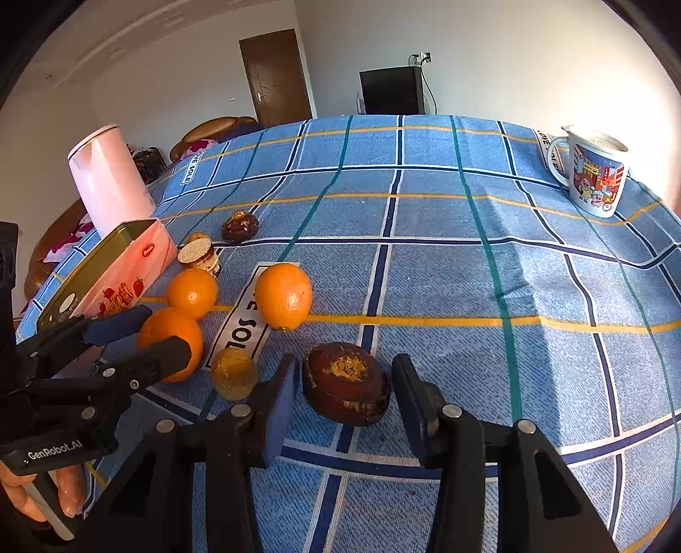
Input: Suppose the gripper picks items starting from the bottom of the frame and working up. Which of the round reddish-brown fruit at (346, 385) or the black television does it pick first?
1: the black television
2: the round reddish-brown fruit
Output: 2
Input: At a constant speed, which of the round reddish-brown fruit at (346, 385) or the black television would the camera reach sooner if heading straight for it?
1: the black television
2: the round reddish-brown fruit
Output: 2
Input: For a loop over y counting up from 0 in top-left-origin pixel coordinates, which is reached first, the round reddish-brown fruit at (346, 385) or the black television?
1: the round reddish-brown fruit
2: the black television
Output: 2
Input: If the camera were focused on the black television, would switching to the round reddish-brown fruit at (346, 385) mean focusing farther away?
1: yes
2: no
Output: 2
